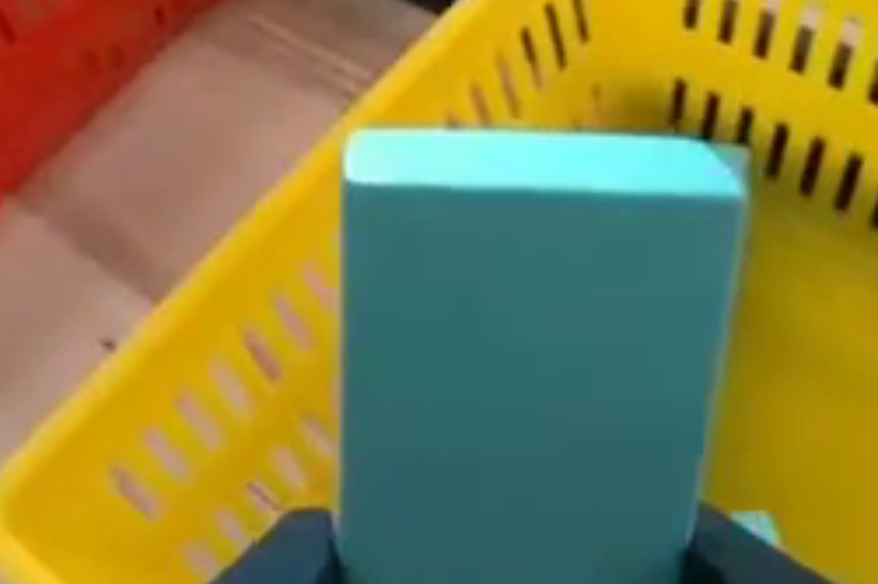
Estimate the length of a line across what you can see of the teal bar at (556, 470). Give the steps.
Actual span ≈ 2.9 cm
Endpoints: (341, 468), (701, 473)
Apparent span = sqrt((701 - 341)^2 + (473 - 468)^2) = 360 px
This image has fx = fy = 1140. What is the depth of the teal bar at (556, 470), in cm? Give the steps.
Depth = focal length * actual span / apparent span = 1140 * 2.9 / 360 = 9.2 cm
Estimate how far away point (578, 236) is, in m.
0.082
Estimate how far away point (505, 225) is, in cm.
8.2
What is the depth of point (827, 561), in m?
0.181
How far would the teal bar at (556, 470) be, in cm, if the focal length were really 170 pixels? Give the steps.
Depth = focal length * actual span / apparent span = 170 * 2.9 / 360 = 1.4 cm
